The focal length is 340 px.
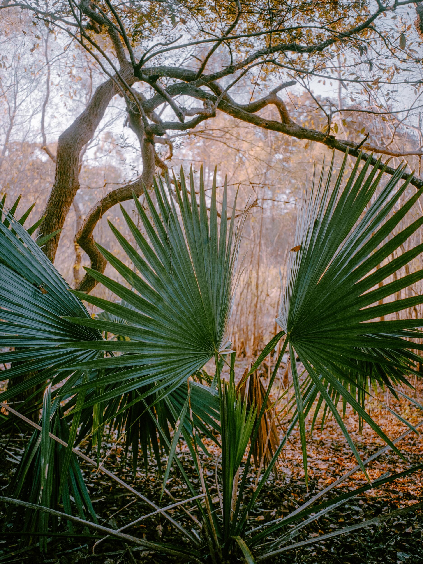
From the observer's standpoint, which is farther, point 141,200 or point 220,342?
point 141,200

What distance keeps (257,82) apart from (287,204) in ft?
14.7

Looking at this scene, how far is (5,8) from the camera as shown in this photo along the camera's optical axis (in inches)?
132

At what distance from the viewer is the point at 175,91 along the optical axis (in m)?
2.86

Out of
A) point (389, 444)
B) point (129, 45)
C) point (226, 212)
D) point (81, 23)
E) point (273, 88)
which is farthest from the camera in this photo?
point (273, 88)

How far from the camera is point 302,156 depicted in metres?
5.80

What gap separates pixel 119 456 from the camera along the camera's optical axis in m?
2.25

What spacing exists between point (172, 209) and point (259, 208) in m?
6.15

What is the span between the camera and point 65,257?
7.63 metres

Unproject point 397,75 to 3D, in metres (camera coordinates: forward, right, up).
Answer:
(2.66, 1.45, 1.61)

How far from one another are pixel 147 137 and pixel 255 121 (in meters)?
0.89

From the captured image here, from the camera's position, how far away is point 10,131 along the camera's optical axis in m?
5.55

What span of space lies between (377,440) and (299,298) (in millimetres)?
2398

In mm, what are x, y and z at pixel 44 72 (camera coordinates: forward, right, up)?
(4875, -2384, 2987)

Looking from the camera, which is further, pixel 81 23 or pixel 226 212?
pixel 81 23

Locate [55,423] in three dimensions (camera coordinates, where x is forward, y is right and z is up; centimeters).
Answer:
(110, -50, -45)

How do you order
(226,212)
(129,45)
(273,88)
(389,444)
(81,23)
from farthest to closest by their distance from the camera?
(273,88) → (81,23) → (129,45) → (226,212) → (389,444)

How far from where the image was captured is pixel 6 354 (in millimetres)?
956

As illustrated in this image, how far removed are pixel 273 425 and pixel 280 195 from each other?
22.3ft

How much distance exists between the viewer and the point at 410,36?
8.16ft

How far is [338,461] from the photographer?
7.59 feet

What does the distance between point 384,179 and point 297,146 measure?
1.29 m
